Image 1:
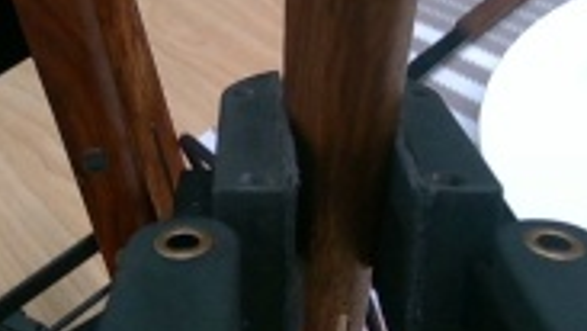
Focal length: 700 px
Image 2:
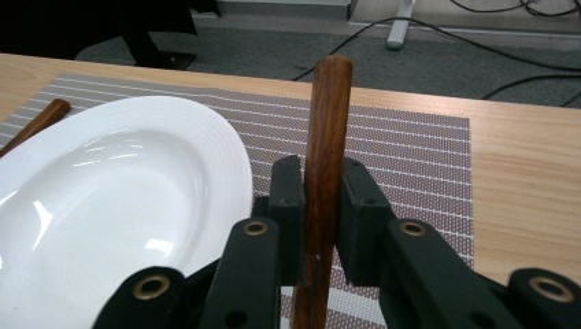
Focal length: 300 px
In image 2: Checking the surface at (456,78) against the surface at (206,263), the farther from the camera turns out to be the surface at (456,78).
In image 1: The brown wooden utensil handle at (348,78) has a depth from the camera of 74 millimeters.
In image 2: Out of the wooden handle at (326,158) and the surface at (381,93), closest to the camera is the wooden handle at (326,158).
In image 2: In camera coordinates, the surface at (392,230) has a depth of 69 millimeters.
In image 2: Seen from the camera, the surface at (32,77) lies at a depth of 369 millimeters.
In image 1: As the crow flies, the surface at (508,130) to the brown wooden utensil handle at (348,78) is 237 millimeters.
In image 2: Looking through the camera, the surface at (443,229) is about 181 millimeters away.
